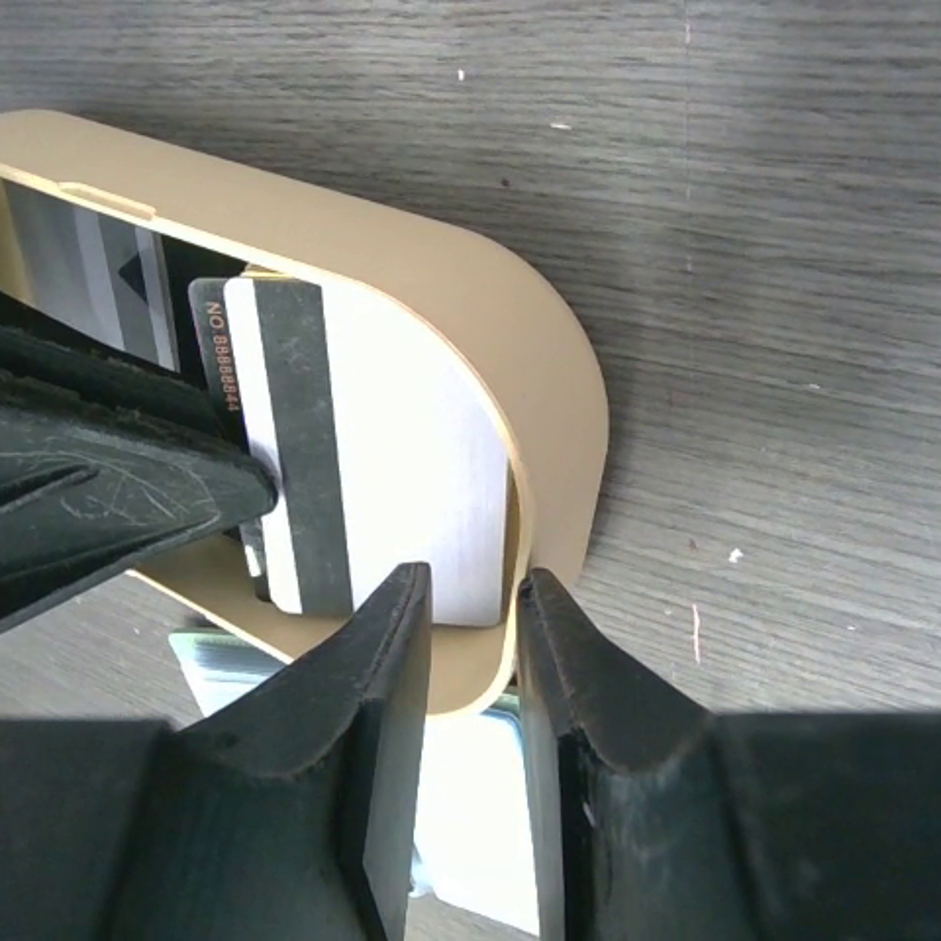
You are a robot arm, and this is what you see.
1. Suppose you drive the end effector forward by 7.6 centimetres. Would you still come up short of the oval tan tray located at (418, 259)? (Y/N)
N
